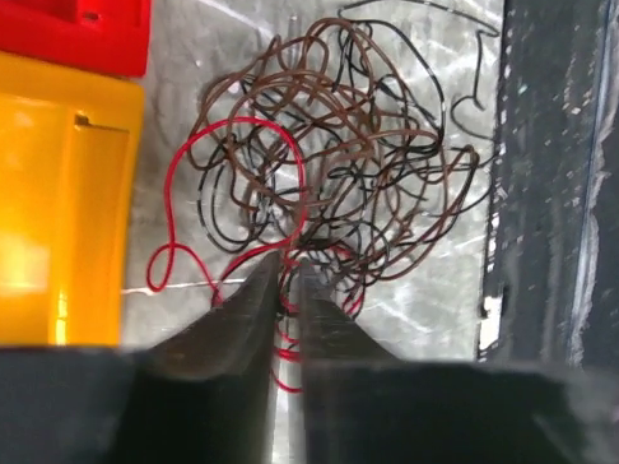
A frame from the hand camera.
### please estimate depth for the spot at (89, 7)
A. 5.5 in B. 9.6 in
A.

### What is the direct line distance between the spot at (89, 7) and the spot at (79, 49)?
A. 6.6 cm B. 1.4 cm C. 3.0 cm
B.

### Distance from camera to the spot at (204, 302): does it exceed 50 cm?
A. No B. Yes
A.

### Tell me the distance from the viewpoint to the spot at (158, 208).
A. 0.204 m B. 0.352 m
A.

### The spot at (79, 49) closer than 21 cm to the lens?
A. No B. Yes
B.

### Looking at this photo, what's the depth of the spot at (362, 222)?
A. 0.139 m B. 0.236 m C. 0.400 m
B.

